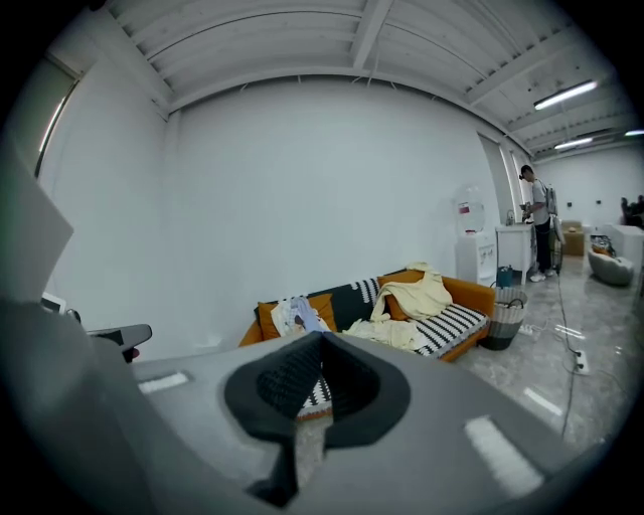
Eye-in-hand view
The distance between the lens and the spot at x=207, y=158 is 98 cm.
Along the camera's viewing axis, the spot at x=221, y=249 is 108 cm out.
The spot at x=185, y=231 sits 101 cm from the camera.
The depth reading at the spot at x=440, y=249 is 133 cm.
